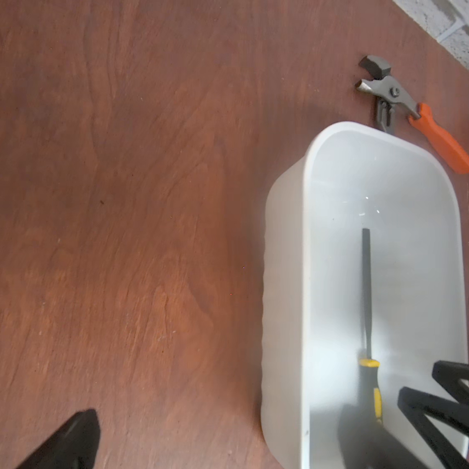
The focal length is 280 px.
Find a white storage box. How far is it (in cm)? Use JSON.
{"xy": [367, 180], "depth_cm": 26.3}
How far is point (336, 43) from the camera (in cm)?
29.8
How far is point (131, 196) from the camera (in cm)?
19.7
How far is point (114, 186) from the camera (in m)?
0.193
